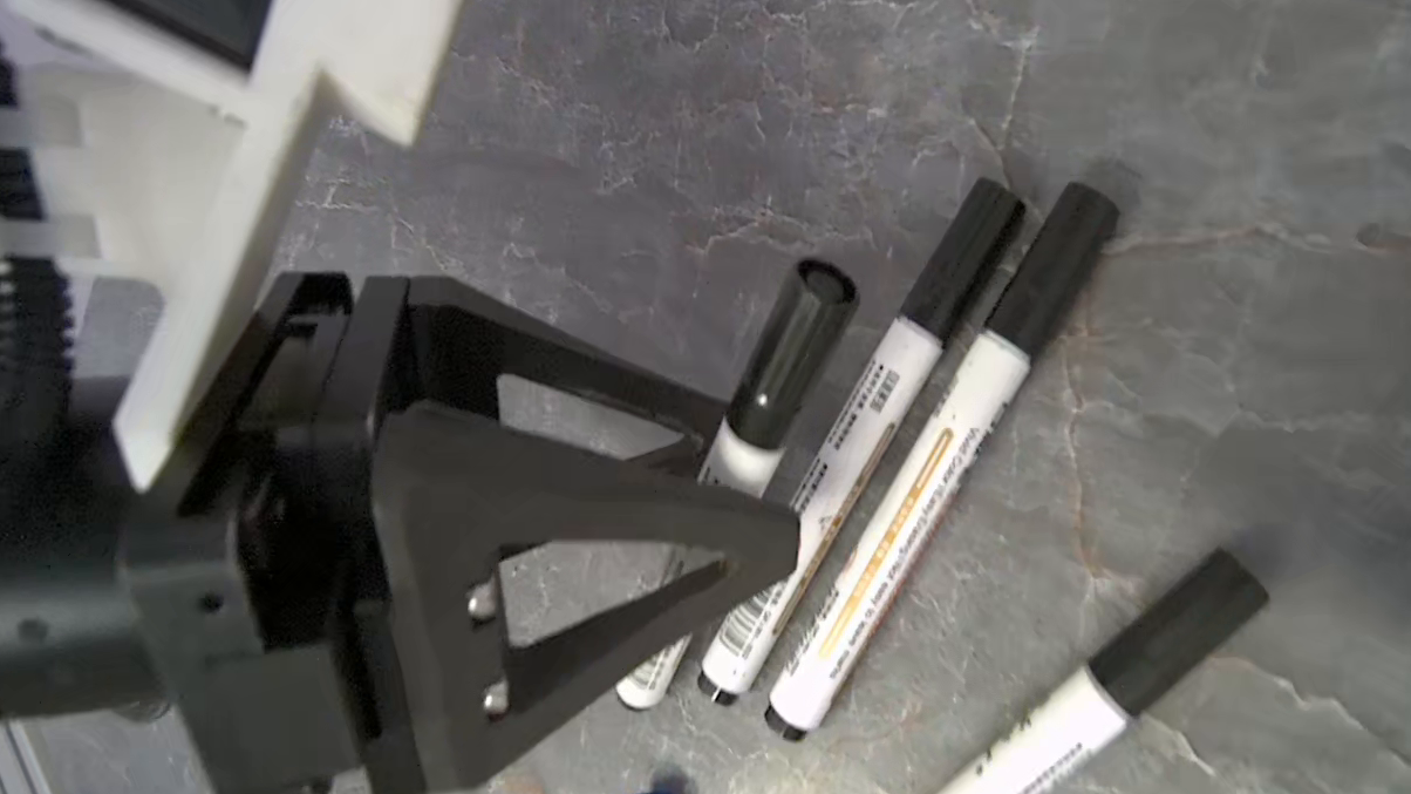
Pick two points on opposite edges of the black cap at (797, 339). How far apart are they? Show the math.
True span ≈ 3.5 cm
Endpoints: (745, 440), (835, 267)
Span in the image = √((835 − 745)² + (440 − 267)²) = 195 px
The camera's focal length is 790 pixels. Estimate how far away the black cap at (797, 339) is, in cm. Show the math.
Depth = focal length × true span ÷ span in the image = 790 × 3.5 ÷ 195 = 14.2 cm
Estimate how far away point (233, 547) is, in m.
0.106
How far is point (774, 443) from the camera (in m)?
0.153
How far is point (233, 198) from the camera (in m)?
0.109
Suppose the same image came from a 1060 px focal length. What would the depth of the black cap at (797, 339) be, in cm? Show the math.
Depth = focal length × true span ÷ span in the image = 1060 × 3.5 ÷ 195 = 19.0 cm
